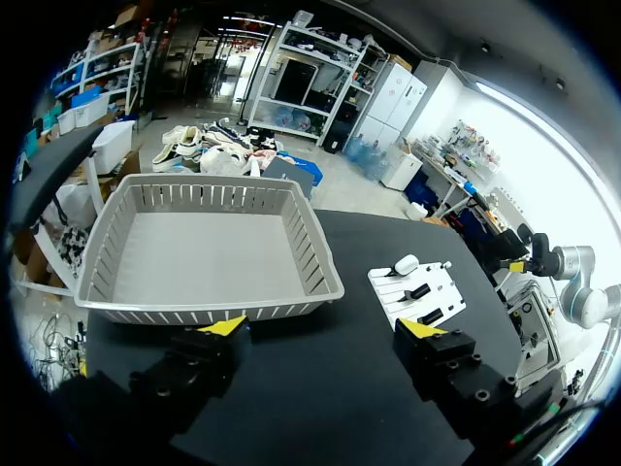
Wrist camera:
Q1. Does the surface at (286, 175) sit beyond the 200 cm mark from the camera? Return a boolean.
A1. False

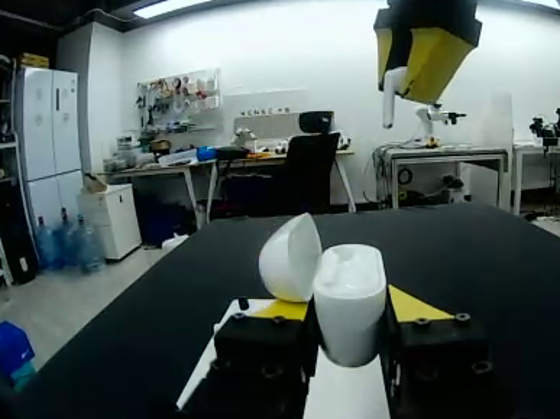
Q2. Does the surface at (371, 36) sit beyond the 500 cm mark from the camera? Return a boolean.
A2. False

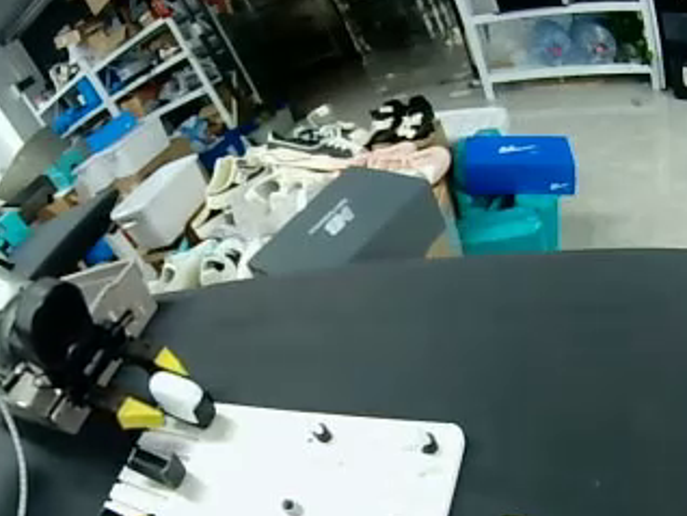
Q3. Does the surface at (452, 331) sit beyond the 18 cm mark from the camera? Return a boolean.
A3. True

